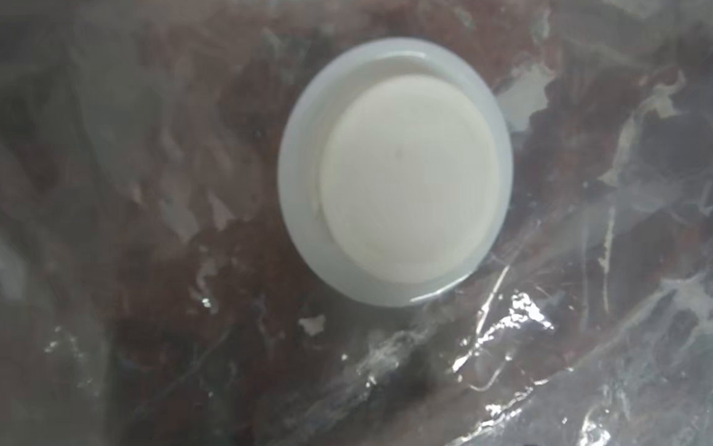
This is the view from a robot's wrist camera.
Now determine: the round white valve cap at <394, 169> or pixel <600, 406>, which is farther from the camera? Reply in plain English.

Pixel <600, 406> lies farther out.

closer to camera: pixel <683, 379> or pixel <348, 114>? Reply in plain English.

It looks like pixel <348, 114> is nearer.

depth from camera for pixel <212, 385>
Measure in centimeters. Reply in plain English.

The depth is 9.6 centimeters.

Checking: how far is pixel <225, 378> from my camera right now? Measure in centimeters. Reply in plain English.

About 9.6 centimeters from the camera.

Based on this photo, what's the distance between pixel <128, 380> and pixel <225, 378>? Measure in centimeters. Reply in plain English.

Roughly 1.9 centimeters in a straight line.

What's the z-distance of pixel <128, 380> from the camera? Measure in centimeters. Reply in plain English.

Pixel <128, 380> sits about 9.1 centimeters away.

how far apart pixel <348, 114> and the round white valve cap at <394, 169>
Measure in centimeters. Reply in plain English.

About 1.4 centimeters.

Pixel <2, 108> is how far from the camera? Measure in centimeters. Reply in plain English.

8.1 centimeters from the camera.

